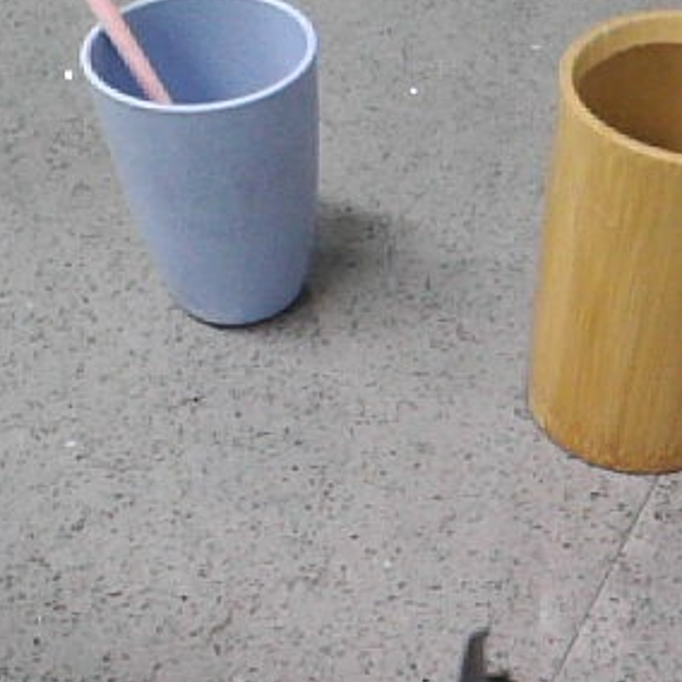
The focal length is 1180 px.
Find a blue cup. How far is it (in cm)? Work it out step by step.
Pixel: (226, 147)
Edges: (113, 159), (315, 155)
Size in the image = √((315 - 113)² + (159 - 155)²) = 202 px
Real size ≈ 6.9 cm
Depth = focal length × real size / size in the image = 1180 × 6.9 / 202 = 40.3 cm
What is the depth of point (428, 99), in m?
0.575
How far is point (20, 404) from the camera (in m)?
0.437
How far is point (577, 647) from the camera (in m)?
0.369
